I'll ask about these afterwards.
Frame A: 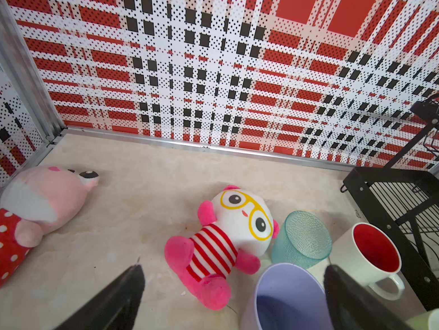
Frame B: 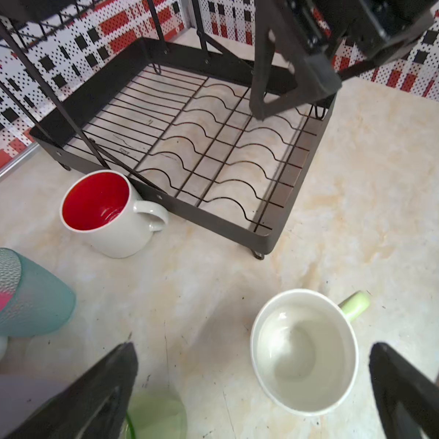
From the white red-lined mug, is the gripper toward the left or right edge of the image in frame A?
Left.
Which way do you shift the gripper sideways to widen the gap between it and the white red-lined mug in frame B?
Right.
